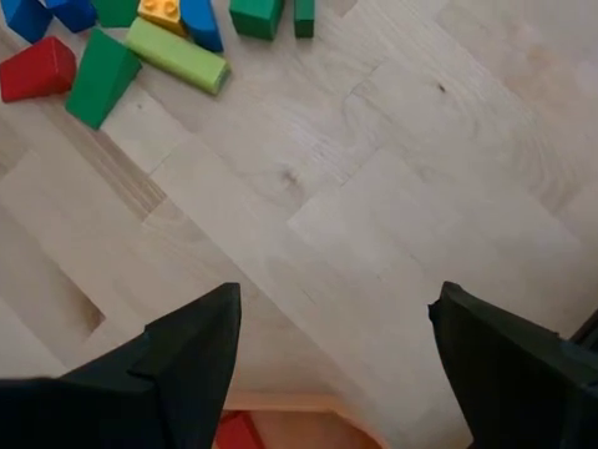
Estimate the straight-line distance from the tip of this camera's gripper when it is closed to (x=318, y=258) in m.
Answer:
0.18

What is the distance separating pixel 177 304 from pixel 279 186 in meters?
0.11

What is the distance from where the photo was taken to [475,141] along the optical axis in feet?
0.97

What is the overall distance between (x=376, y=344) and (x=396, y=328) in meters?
0.02

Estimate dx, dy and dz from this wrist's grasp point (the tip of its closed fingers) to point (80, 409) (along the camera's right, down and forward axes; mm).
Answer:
(-33, -1, -70)

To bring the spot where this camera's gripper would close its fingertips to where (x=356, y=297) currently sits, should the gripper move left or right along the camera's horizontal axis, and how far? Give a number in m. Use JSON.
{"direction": "right", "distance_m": 0.030}

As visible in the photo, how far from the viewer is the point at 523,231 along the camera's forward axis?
290 millimetres

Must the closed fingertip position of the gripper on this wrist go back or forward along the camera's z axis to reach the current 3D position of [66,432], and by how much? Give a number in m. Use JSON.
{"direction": "back", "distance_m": 0.072}

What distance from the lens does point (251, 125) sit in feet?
0.99

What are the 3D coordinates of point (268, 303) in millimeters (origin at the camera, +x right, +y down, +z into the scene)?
(-22, 57, 293)

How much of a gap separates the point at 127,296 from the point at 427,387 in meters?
0.23

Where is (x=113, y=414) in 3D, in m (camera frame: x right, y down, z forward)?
(-0.021, 0.022, 0.045)

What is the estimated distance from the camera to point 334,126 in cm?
29.9

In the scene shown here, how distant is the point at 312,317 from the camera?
291 mm

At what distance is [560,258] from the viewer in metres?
0.29

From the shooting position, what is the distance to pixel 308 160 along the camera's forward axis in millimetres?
298

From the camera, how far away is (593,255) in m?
0.29

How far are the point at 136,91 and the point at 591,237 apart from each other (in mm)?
353

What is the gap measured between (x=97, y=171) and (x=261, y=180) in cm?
12.3

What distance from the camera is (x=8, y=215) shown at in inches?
11.89

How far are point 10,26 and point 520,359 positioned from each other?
0.36 metres

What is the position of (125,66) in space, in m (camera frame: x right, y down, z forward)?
(-0.126, -0.114, 0.292)
